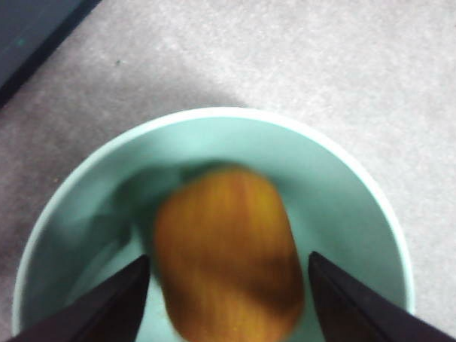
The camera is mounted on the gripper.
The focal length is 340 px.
**Need depth of the blurred oval fruit located at column 226, row 260 from the camera.**
10.8 cm or so.

**How far away from the fingertips is the smooth bowl located at column 345, row 188?**
The smooth bowl located at column 345, row 188 is 4.8 cm away.

**how do i move the hand so it points straight at the blurred oval fruit located at column 226, row 260, left/right and up/down**
Move 0.2 cm to the left and 1.0 cm up to align with the blurred oval fruit located at column 226, row 260.

